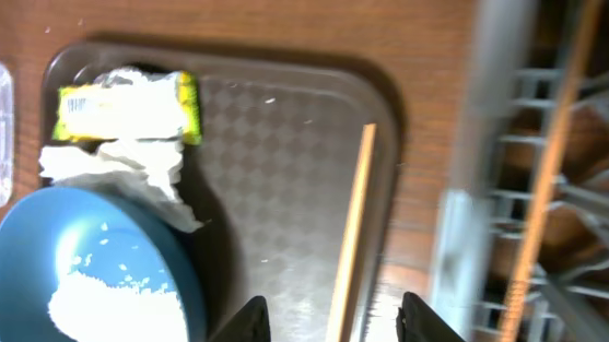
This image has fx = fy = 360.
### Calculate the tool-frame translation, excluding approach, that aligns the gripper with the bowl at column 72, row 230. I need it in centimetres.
The gripper should go 21.7 cm to the left and 7.9 cm down.

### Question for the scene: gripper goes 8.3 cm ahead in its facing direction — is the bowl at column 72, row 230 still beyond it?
yes

